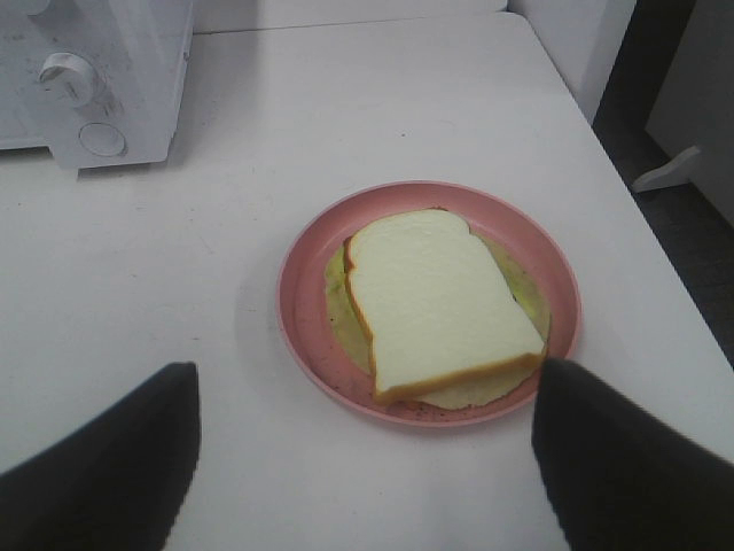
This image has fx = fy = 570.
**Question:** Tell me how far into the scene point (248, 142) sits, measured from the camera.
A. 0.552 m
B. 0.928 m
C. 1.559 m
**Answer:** A

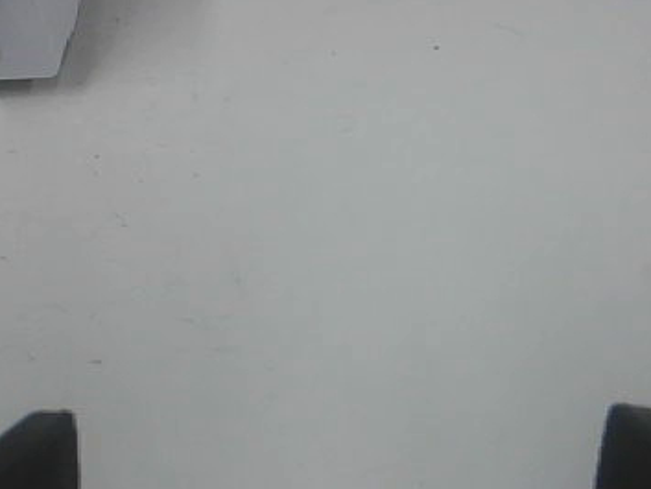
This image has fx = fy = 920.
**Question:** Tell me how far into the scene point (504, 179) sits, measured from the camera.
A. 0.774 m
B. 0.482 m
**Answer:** B

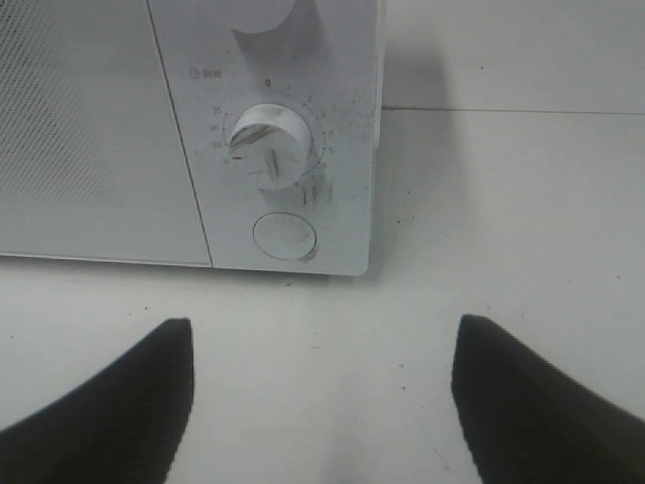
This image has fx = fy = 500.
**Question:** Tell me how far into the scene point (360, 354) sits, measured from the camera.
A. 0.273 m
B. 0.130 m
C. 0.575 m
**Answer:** A

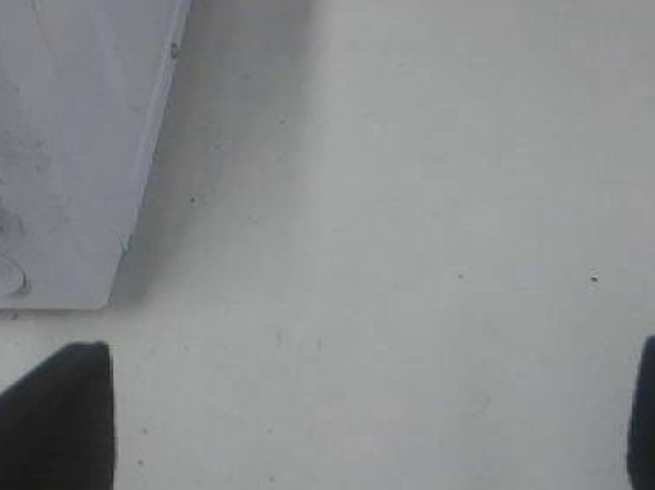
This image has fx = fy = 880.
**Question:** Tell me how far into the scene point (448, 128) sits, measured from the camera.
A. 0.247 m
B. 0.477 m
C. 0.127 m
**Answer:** B

